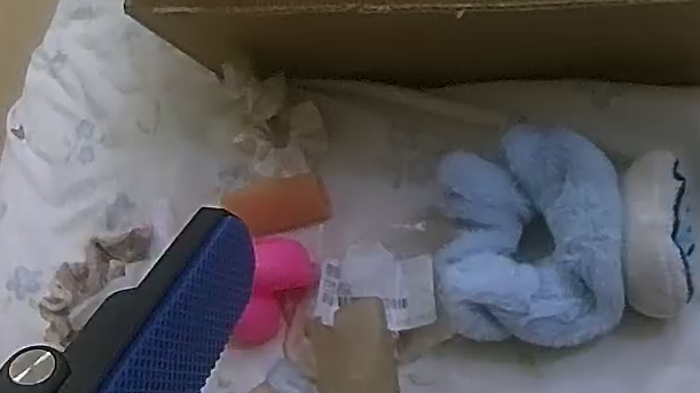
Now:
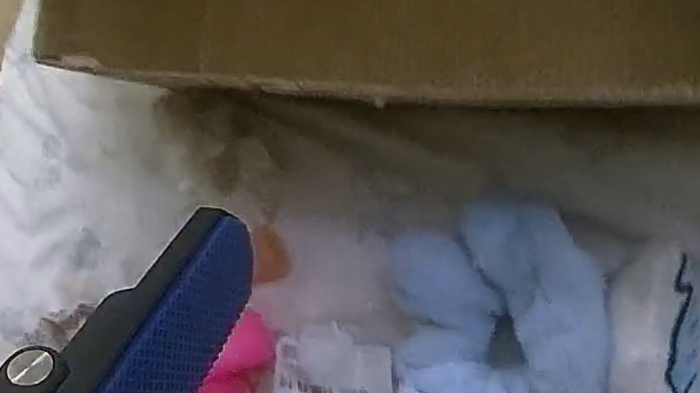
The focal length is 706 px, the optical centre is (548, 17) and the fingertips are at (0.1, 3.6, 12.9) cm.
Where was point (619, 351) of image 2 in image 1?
[633, 219]
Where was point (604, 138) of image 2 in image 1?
[605, 86]
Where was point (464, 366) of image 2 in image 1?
[499, 256]
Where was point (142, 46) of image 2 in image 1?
[223, 2]
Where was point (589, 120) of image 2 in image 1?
[592, 78]
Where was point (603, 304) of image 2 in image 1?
[618, 187]
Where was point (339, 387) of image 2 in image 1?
[381, 296]
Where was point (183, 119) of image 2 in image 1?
[235, 94]
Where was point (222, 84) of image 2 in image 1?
[296, 32]
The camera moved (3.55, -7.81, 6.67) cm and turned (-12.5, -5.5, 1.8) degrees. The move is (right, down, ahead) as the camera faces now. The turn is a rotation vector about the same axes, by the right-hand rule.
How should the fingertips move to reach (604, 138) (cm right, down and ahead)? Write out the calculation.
Match in image 1: (605, 86)
Lens distortion: small
Without the rotation = (605, 86) rotated by (12.5, 5.5, -1.8) degrees = (674, -72)
Parallax in y = -72 - 138 = -210 px
Pixels from centre = -72 - 17 = -89 px
Depth = (focal length * move down - pixels from centre * move ahead) / parallax = (706 * (-7.81) - (-89) * 6.67) / (-210) = (-5513.86 - (-593.63)) / (-210) = -4920.23 / (-210) = 23.4 cm
Right of the camera = (x - centre x) * depth / focal length = (604 - 548) * 23.4 / 706 = 1.9 cm
Down from the camera = (y - centre y) * depth / focal length = (138 - 17) * 23.4 / 706 = 4.0 cm
From the fingertips = (right, down, depth) - fingertips = (1.9, 4.0, 23.4) - (0.1, 3.6, 12.9) = (1.8, 0.4, 10.5) cm
Between the fingers? no
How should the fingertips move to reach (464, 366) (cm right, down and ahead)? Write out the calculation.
Match in image 1: (499, 256)
Lens distortion: too large to triangulate
Depth: about 20.5 cm
Right of the camera: about -2.7 cm
Down from the camera: about 11.1 cm
From the fingertips = (right, down, depth) - fingertips = (-2.7, 11.1, 20.5) - (0.1, 3.6, 12.9) = (-2.8, 7.5, 7.6) cm
Between the fingers? no
